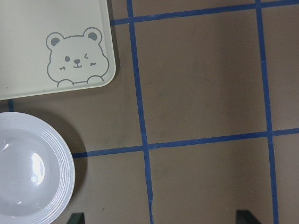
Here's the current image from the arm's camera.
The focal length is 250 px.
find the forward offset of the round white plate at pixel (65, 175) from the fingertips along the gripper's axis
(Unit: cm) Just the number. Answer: 28.5
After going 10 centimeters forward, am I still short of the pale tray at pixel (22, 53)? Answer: Yes
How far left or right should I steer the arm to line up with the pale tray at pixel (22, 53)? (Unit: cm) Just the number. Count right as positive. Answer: -23.3
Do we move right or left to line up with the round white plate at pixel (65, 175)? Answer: left
